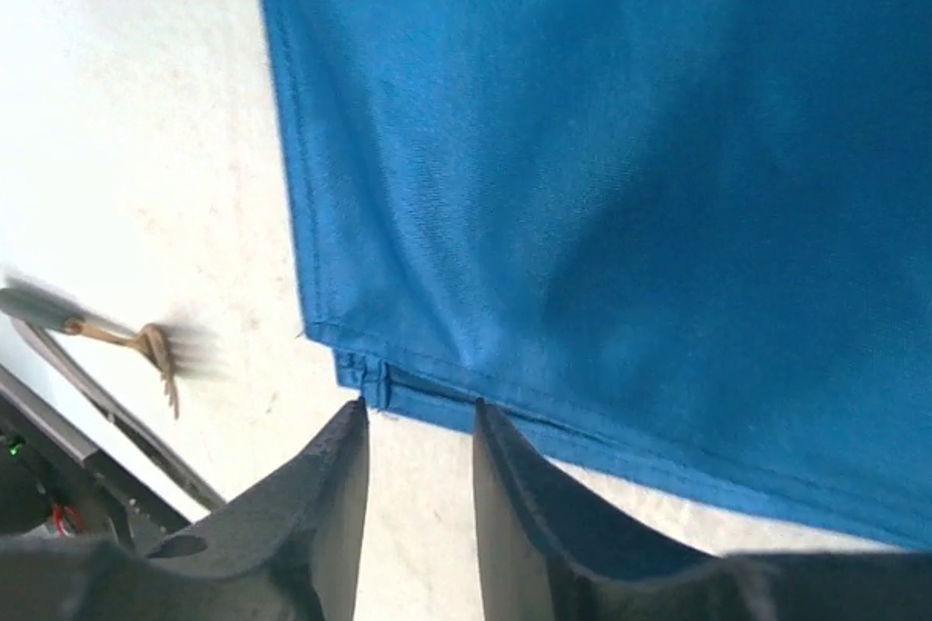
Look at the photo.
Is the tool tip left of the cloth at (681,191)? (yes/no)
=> Yes
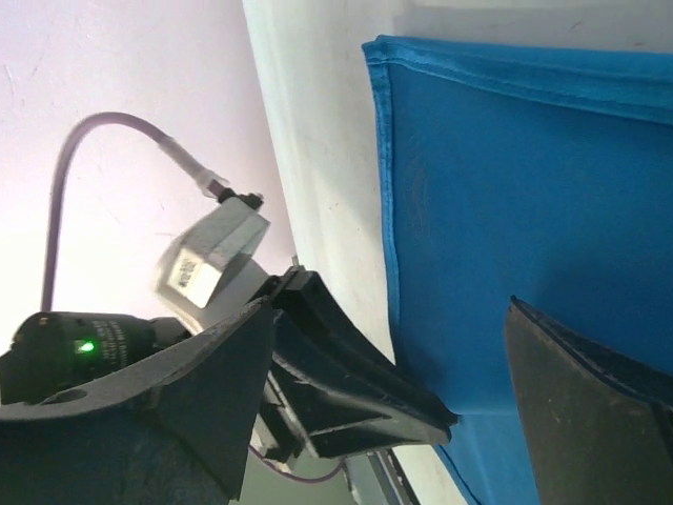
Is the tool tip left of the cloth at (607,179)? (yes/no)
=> Yes
